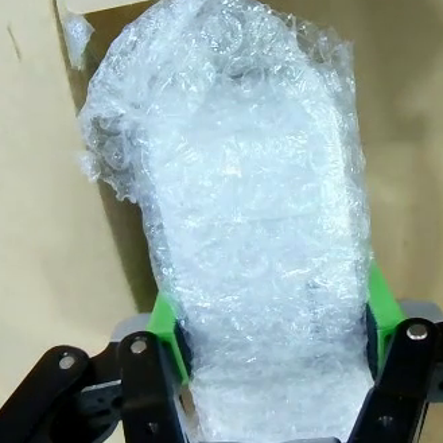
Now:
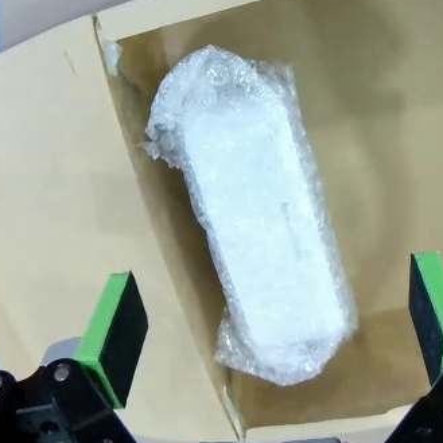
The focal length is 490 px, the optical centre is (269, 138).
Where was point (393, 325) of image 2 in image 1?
hidden
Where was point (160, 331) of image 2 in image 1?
hidden
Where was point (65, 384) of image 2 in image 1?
on the gripper
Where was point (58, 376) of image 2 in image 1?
on the gripper
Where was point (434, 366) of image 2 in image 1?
on the gripper
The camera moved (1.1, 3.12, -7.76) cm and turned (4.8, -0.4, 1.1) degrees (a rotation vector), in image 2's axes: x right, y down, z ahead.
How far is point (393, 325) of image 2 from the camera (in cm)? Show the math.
In image 1: hidden, so can't triangulate
Estimated depth ≈ 31.1 cm
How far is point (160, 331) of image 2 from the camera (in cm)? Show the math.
In image 1: hidden, so can't triangulate
Estimated depth ≈ 23.3 cm
